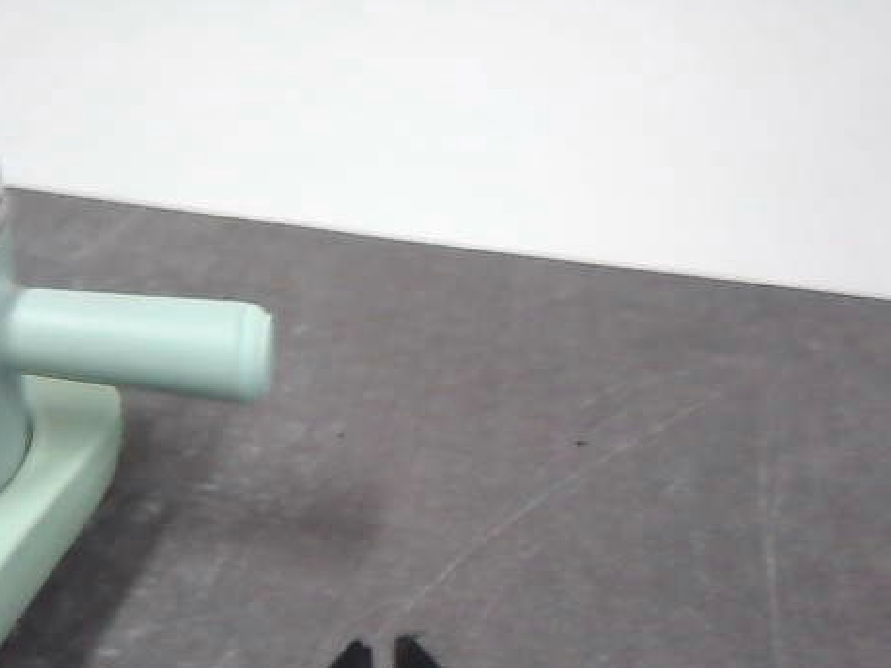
<question>Does a 62 mm opening suffice to grasp the steamer handle across its width?</question>
<answer>yes</answer>
<question>What would the steamer handle measure tip to tip? (Unit: mm) Just the number.</question>
<answer>81</answer>
